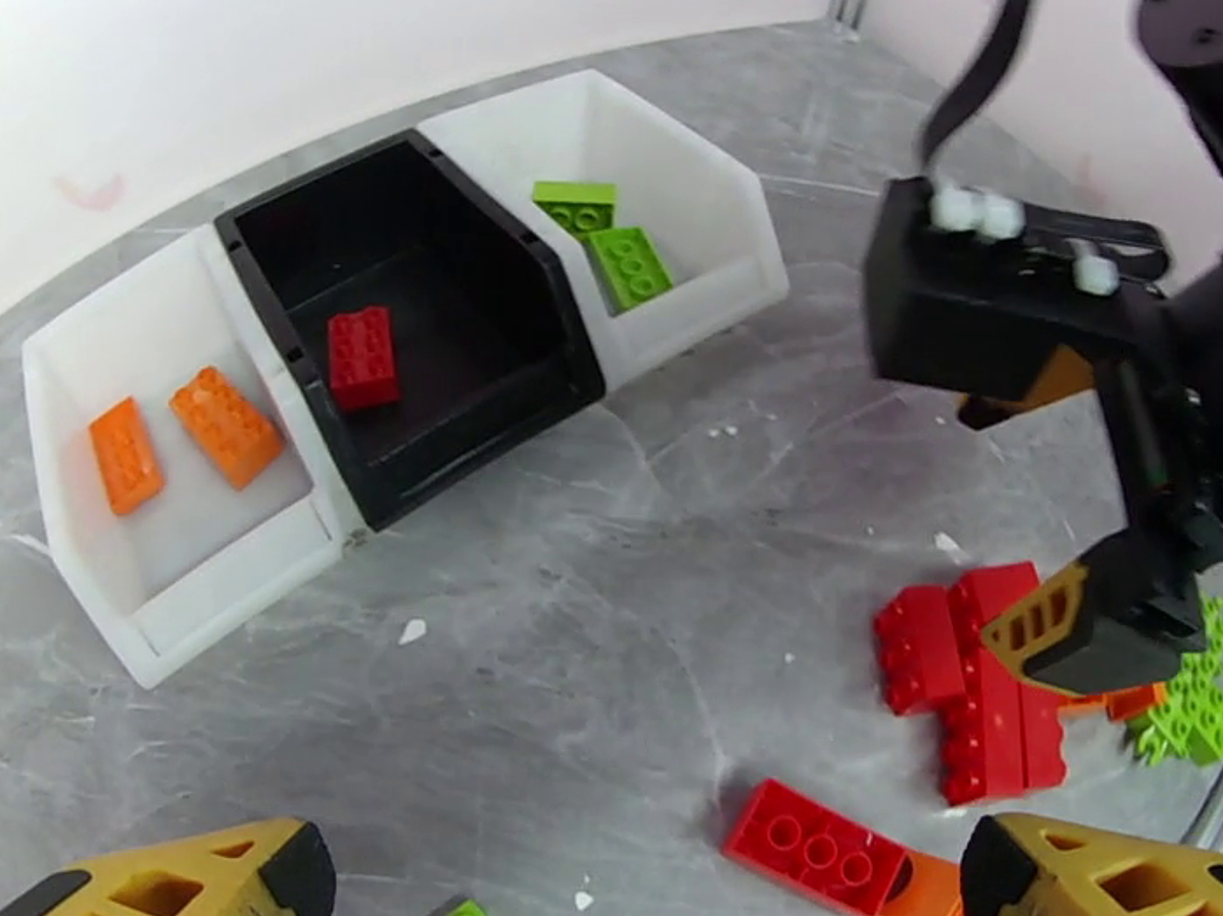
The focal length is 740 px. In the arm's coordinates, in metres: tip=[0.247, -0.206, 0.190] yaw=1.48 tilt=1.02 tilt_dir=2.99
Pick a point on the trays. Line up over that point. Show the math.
Trays: pixel (184, 636)
Spot straight below the gripper: (603, 888)
Offset right in the picture ≈ -0.170 m
Offset up in the picture ≈ 0.075 m
Picture right, in the arm's axes = (cos(yaw), sin(yaw)) = (cos(1.48), sin(1.48)) = (0.091, 0.996)
Picture up, in the arm's axes = (-sin(yaw), cos(yaw)) = (-0.996, 0.091)
Move = offset right × picture right + offset up × picture up = -0.170 × (0.091, 0.996) + 0.075 × (-0.996, 0.091) = (-0.090, -0.162) m
Goal = tip + move = (0.247, -0.206) + (-0.090, -0.162) = (0.157, -0.368) m
Length of the move = √((-0.090)² + (-0.162)²) = 0.185 m
Lined up before the move (within 0.02 m)? 0.185 ≥ 0.02, so no
